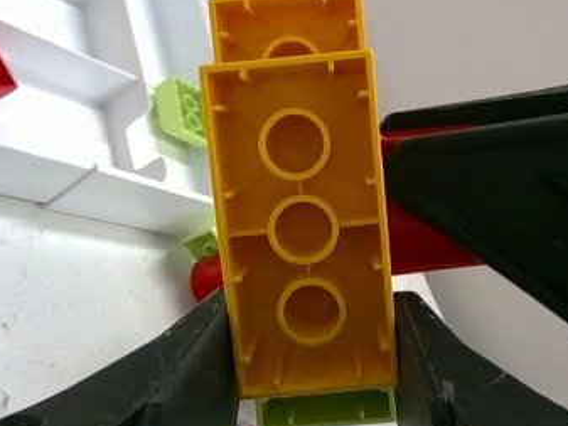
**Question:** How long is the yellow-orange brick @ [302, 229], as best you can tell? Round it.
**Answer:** 6 cm.

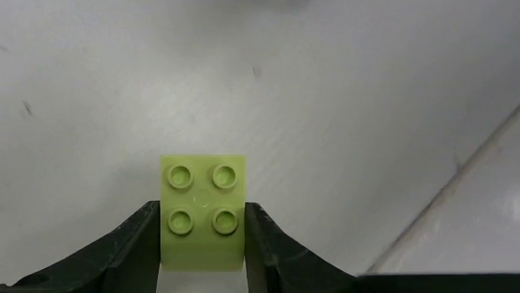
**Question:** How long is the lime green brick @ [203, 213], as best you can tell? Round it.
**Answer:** 4 cm.

